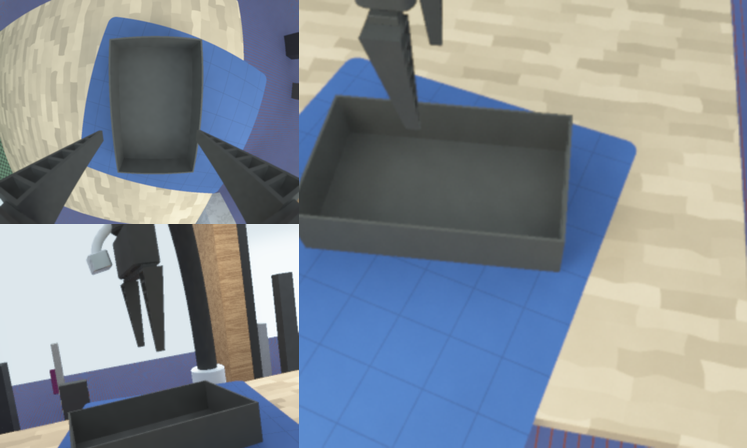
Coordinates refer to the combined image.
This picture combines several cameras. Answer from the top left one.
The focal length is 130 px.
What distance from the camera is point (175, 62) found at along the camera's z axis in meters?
0.243

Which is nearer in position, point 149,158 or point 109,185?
point 149,158

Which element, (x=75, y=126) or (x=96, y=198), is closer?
(x=75, y=126)

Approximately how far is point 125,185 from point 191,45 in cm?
37.5

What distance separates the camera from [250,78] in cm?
24.5

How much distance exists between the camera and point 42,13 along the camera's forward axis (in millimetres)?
214

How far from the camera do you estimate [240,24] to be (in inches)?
8.49

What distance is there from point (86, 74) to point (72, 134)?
156 millimetres

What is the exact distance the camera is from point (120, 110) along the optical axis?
267 mm

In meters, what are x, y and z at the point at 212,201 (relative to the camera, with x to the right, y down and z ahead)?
(0.676, 0.956, 1.036)

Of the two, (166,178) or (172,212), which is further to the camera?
(172,212)

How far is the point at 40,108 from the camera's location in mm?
276

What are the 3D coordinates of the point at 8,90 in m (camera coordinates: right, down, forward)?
(-0.519, -0.078, 0.267)

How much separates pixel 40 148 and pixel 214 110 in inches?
20.38

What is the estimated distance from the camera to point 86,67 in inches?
9.92

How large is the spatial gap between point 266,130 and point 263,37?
3.195 feet

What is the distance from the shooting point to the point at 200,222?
3.085 ft

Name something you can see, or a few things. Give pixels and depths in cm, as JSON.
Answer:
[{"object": "bin", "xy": [155, 102], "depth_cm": 26.2}]
